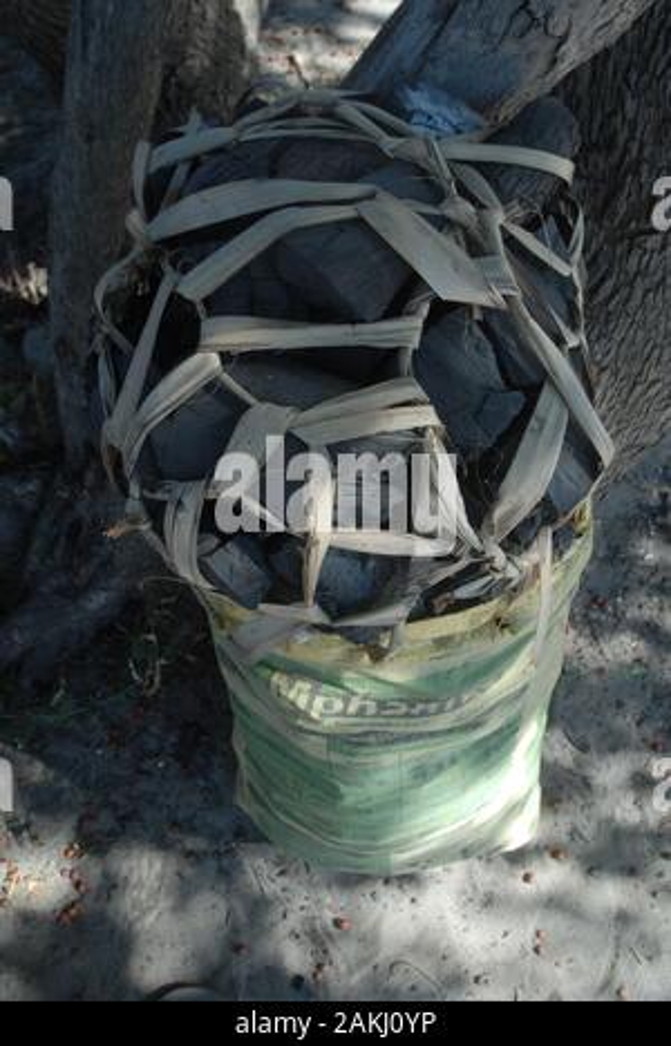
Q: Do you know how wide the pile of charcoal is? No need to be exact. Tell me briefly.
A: The pile of charcoal: about 0.5 m.
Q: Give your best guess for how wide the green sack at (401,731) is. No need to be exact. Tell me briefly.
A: 0.4 m wide.
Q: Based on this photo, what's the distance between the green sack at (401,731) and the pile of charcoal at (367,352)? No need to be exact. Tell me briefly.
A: Estimated: 0.5 m.
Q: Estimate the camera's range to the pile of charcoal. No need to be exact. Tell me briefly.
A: Estimated at 1.5 m.
